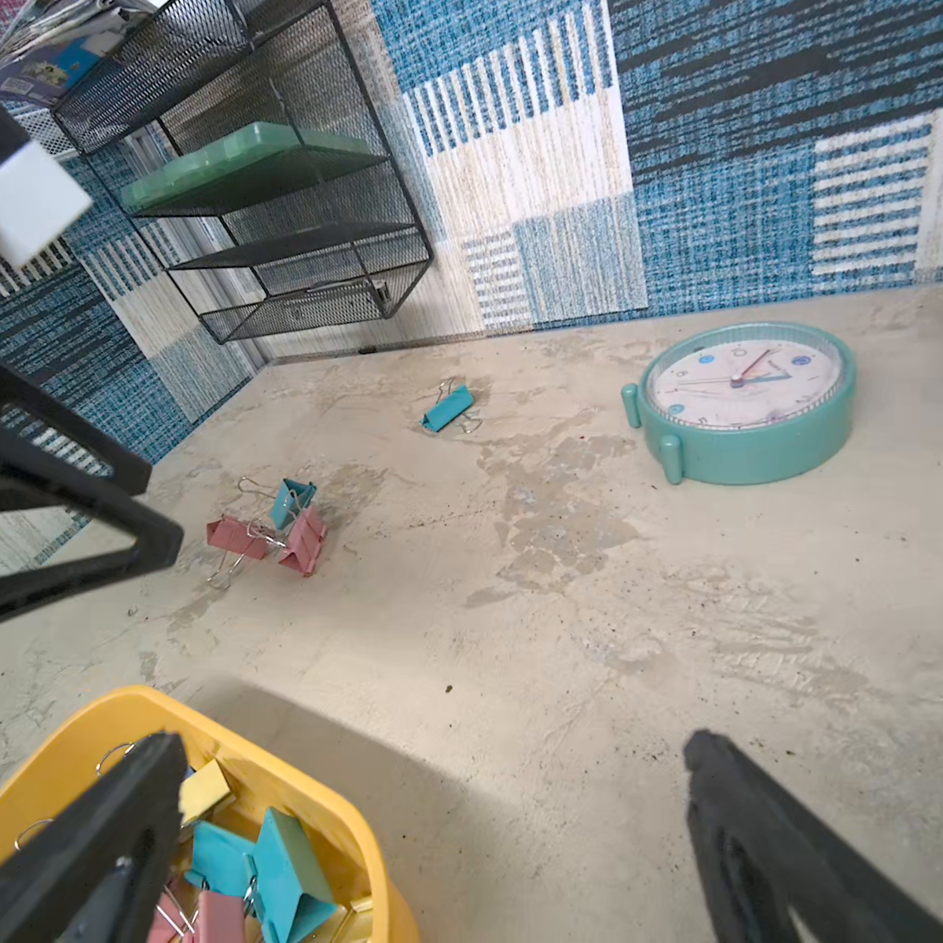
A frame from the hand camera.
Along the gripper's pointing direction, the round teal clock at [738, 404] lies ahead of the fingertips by 26.1 cm.
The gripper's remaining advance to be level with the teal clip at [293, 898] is 5.8 cm.
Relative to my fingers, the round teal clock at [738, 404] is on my right.
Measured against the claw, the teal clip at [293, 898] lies left.
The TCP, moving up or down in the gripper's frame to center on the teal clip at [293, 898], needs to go 15.7 cm down.
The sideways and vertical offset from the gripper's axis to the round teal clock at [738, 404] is 19.4 cm right and 3.1 cm down.
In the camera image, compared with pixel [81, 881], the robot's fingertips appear higher.
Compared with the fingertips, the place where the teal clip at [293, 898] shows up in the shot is lower.
